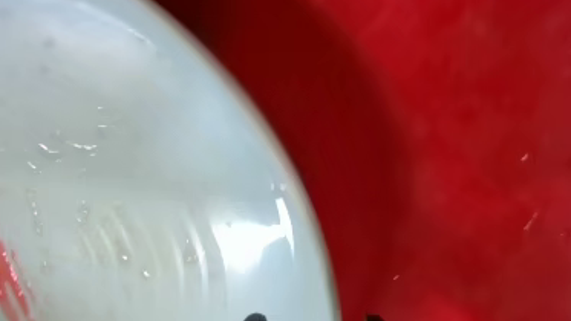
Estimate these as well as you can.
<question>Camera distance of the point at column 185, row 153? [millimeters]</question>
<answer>125 millimeters or so.</answer>
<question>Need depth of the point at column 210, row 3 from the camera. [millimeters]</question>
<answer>The point at column 210, row 3 sits about 114 millimeters away.</answer>
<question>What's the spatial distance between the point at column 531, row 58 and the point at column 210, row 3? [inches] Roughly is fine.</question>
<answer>roughly 3 inches</answer>
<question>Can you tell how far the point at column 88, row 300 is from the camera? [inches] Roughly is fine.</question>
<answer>Somewhere near 6 inches.</answer>
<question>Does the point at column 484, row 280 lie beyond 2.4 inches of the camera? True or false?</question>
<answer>True.</answer>
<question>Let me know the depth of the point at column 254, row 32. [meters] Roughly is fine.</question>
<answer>0.11 meters.</answer>
